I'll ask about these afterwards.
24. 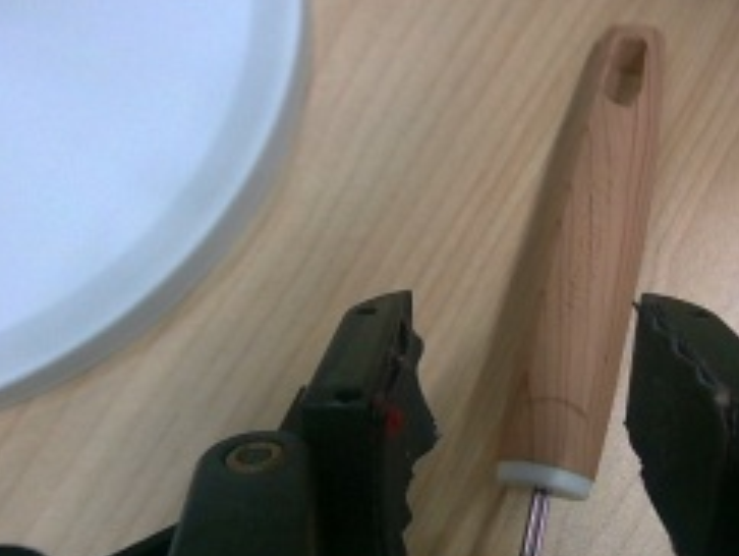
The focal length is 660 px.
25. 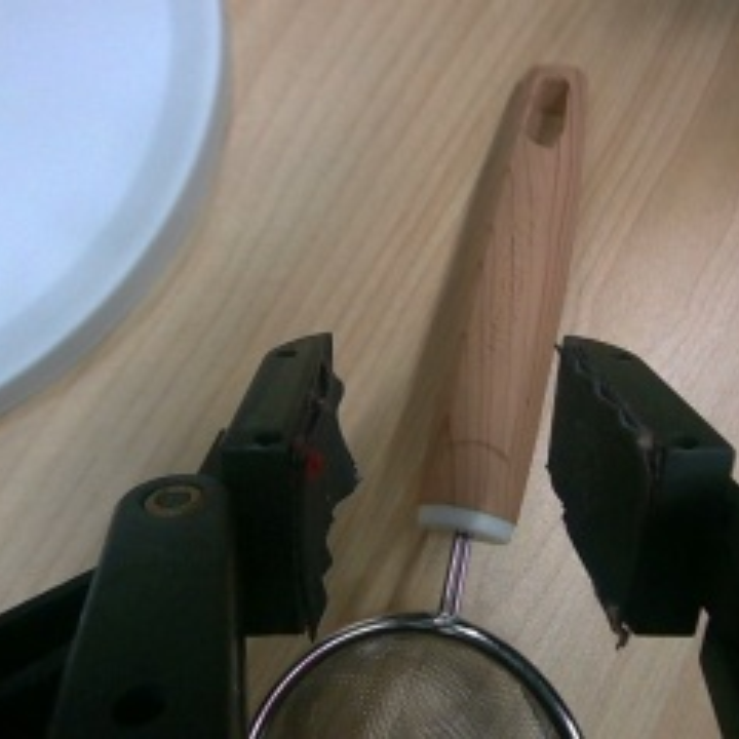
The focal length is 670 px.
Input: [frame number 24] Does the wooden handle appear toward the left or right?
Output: Right.
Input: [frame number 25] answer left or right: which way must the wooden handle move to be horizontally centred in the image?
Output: Left.
